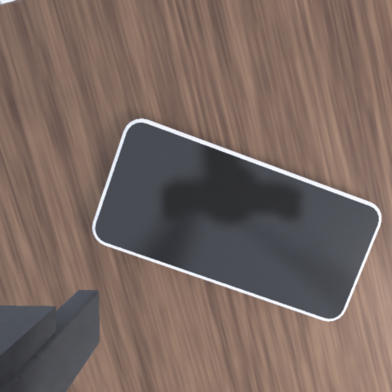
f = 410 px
> The phone: still ahead of the fingertips after they advance 5 centimeters in the direction they face? (yes/no)
yes
> Follow the gripper's pointing line: does it get within 3 centimeters of the phone? (yes/no)
yes
